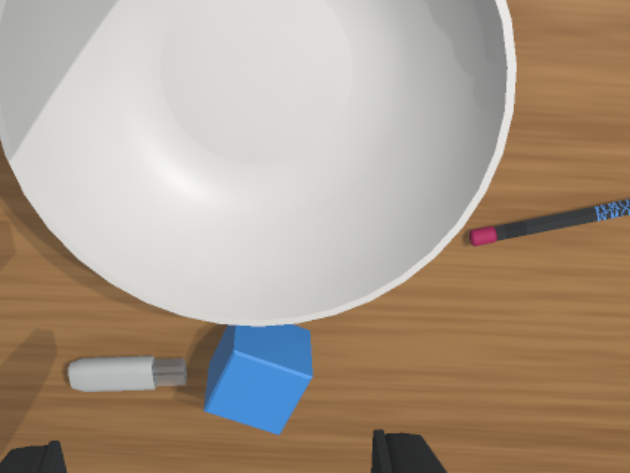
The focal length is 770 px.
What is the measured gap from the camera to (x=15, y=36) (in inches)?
10.09

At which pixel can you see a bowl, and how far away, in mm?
[252,89], 306 mm

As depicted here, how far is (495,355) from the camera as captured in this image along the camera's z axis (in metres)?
0.378

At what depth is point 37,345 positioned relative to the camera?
36.4cm

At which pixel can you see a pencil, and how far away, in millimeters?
[589,214], 335 millimeters

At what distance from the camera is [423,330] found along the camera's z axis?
0.369 meters

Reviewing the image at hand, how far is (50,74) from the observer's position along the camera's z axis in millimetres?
277

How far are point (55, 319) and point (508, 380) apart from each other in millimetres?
224

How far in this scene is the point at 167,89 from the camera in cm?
30.4

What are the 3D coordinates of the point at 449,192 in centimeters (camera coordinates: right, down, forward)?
(5.1, -1.6, 29.4)

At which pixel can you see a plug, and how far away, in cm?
(125, 373), 36.0 cm

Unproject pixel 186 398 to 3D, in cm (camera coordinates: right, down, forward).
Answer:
(-6.5, 8.2, 38.3)

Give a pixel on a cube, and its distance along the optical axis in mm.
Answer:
(259, 375), 331 mm

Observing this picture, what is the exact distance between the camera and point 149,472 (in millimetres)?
406

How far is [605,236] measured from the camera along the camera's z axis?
349 millimetres
